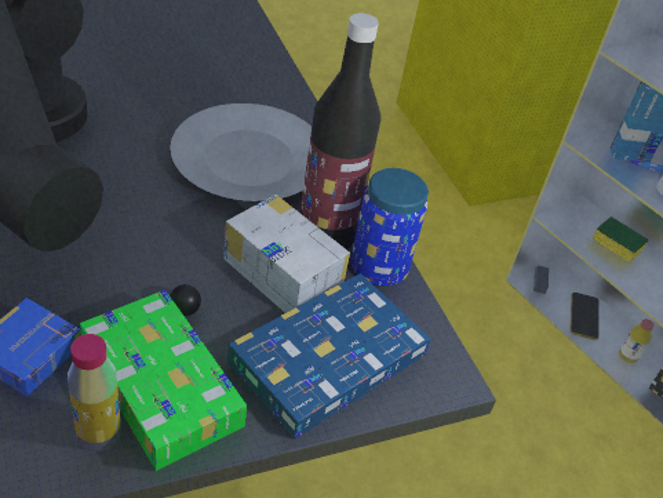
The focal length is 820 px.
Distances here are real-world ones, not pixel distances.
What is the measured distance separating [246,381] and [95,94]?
1.829 ft

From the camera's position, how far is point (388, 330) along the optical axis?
2.966 ft

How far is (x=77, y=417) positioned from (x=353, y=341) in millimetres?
297

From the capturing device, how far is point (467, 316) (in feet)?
7.35

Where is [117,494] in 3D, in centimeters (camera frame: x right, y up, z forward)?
(-19.9, -22.9, 76.0)

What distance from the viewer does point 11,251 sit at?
3.130 ft

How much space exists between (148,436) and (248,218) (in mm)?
294

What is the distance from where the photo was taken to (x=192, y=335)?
2.799 ft

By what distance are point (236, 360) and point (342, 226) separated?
226mm

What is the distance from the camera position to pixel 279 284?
92.4 centimetres

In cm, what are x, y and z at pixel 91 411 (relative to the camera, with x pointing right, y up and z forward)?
(-21.8, -14.8, 74.0)

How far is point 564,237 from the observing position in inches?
83.89

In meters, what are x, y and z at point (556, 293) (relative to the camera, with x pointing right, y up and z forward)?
(0.634, -0.124, 2.339)

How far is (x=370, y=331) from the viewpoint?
899mm

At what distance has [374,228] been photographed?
93.1 cm

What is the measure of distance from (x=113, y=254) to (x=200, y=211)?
0.426ft

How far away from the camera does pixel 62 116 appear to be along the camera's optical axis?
1.09m
